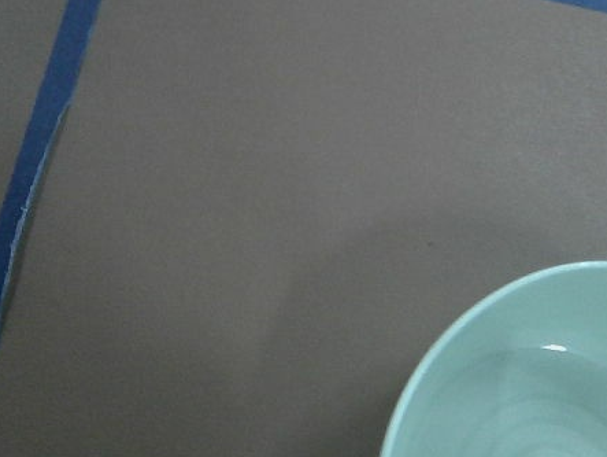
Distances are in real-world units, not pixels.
The vector from the point at 363,258 to the point at 409,24 has a length of 8cm.
Looking through the camera, the point at 14,295 is about 18cm away.
Of the point at 409,24 and the point at 284,438, the lower depth value goes to the point at 284,438.
The segment joining the point at 311,424 and the point at 136,10 has a length of 14cm.
The point at 311,424 appears at a camera distance of 18cm.
